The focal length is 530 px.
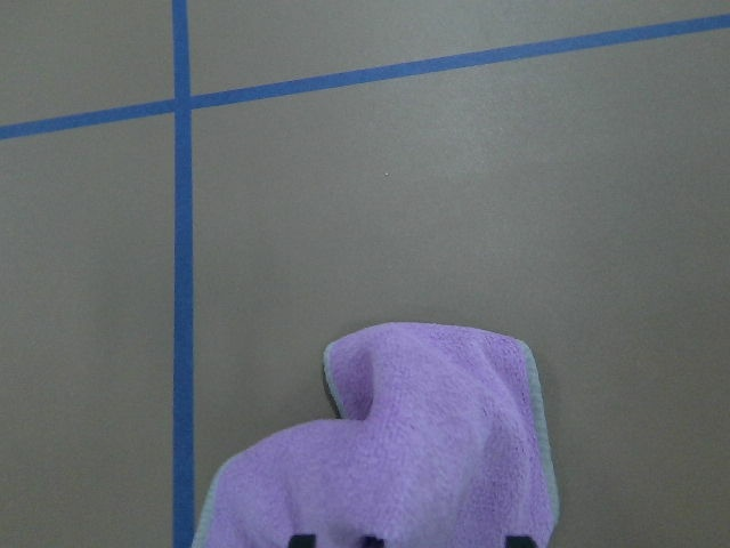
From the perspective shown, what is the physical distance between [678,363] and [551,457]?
7.7 cm

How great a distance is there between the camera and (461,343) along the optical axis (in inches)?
9.25

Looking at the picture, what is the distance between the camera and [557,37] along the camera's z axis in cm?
32.3

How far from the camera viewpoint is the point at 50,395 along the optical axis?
26.6 cm

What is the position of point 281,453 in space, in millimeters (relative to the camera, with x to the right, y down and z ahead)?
(-34, 72, 209)

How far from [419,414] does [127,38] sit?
31.2 cm

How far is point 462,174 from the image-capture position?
11.59 inches

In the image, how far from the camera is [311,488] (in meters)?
0.185

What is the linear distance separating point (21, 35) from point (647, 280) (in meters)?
0.414

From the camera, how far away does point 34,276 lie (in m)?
0.289

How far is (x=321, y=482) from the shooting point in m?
0.181

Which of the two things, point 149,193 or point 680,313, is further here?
point 149,193

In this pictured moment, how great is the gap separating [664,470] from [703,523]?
25 millimetres

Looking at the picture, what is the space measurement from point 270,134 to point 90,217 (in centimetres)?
11.3

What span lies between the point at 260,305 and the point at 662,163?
231 mm

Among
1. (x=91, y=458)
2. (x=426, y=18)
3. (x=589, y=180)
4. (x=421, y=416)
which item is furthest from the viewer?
(x=426, y=18)

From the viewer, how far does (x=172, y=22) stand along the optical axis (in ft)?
1.131

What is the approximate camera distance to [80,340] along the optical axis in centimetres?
27.5

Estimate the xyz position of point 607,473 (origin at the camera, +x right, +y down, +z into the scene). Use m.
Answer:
(0.109, 0.091, 0.238)

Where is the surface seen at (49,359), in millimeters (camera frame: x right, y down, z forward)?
(-164, 45, 273)

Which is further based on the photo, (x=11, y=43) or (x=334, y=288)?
(x=11, y=43)

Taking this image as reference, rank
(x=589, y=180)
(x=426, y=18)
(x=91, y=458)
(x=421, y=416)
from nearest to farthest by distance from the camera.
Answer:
(x=421, y=416) < (x=91, y=458) < (x=589, y=180) < (x=426, y=18)
